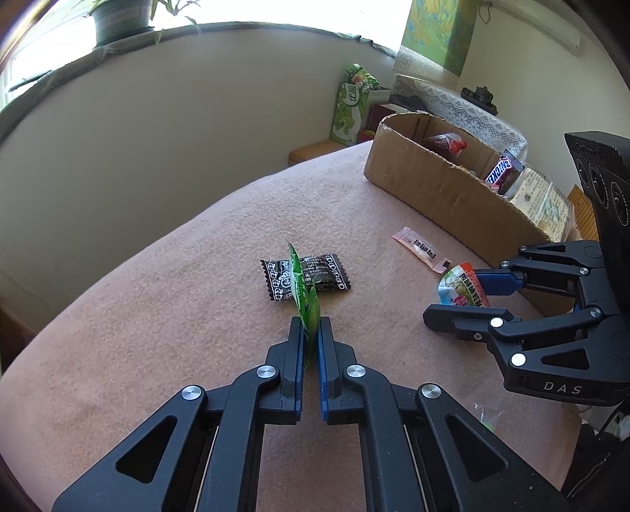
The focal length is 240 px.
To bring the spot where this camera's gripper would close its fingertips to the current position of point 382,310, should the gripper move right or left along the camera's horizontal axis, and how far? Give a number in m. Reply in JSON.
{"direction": "right", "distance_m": 0.045}

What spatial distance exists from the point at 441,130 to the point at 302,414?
360 millimetres

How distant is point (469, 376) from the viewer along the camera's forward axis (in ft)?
0.387

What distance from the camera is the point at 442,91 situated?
784 mm

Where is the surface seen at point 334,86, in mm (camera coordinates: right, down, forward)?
(85, -612, 684)

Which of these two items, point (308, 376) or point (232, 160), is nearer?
point (308, 376)

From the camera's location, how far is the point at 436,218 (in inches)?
7.72

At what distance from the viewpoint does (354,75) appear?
0.648m

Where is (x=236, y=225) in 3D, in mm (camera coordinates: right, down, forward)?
(-55, -26, 171)

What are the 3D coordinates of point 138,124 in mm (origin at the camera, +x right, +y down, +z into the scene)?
(-342, -273, 333)

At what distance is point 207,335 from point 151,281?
0.057 meters

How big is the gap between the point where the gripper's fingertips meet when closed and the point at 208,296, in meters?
0.062

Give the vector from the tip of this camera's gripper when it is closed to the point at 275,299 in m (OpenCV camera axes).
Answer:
(-0.019, -0.014, 0.001)

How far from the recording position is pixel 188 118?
418mm

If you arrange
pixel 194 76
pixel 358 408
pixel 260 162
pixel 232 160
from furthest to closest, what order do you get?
1. pixel 260 162
2. pixel 232 160
3. pixel 194 76
4. pixel 358 408

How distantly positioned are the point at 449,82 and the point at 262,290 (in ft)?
7.038

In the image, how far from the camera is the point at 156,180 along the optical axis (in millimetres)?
450

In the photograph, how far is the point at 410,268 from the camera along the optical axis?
167 millimetres

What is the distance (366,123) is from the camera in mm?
761

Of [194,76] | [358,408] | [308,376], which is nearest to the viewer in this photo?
[358,408]

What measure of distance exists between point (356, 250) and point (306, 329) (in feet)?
0.260

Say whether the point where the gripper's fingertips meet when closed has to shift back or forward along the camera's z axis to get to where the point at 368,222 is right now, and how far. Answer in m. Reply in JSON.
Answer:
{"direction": "forward", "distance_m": 0.059}

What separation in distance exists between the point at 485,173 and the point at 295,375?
0.346 metres

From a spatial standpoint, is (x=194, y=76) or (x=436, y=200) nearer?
(x=436, y=200)

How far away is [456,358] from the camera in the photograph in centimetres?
12.6

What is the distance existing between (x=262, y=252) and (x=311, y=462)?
0.130 metres

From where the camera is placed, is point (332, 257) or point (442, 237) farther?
point (442, 237)
